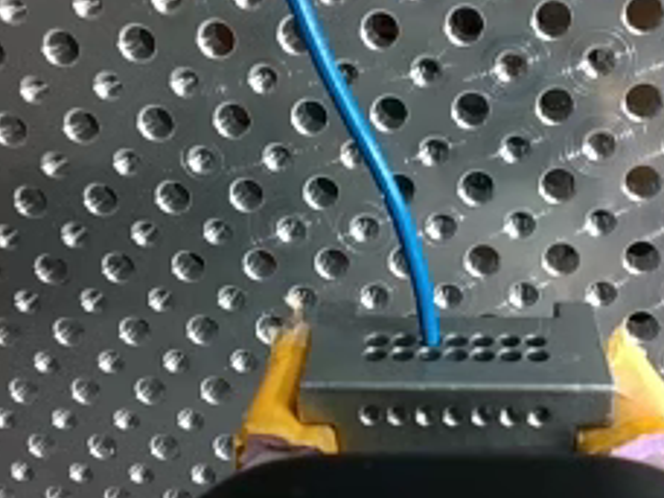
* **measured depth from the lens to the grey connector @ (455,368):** 12 cm
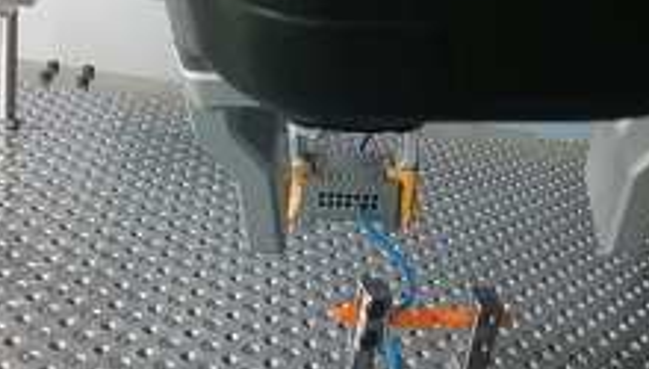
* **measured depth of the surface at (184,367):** 43 cm
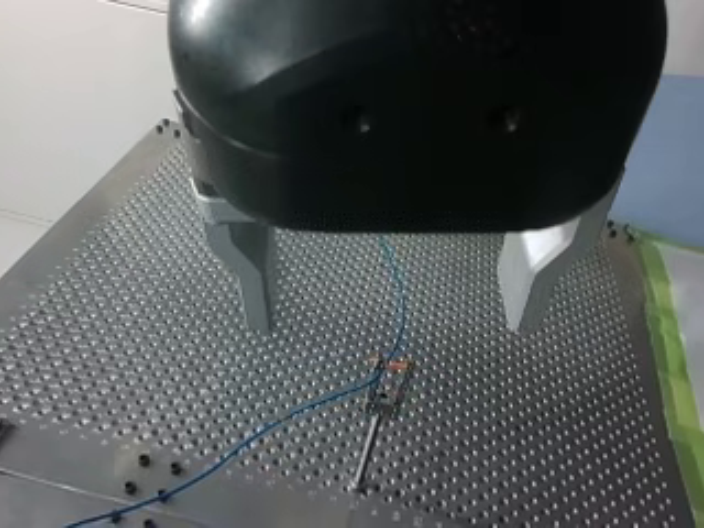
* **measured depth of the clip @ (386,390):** 58 cm
